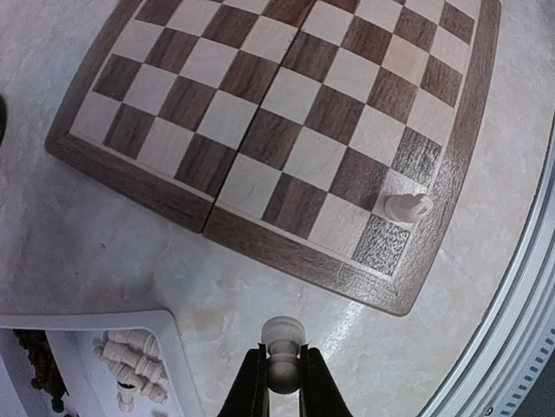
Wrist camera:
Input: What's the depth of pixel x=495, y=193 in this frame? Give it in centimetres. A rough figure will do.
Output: about 21 centimeters
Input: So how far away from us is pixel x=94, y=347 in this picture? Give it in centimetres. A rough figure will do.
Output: about 20 centimeters
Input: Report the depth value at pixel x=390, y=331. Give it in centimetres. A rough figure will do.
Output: about 21 centimeters
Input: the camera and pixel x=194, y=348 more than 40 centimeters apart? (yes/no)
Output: no
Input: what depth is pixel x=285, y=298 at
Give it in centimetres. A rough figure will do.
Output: about 21 centimeters
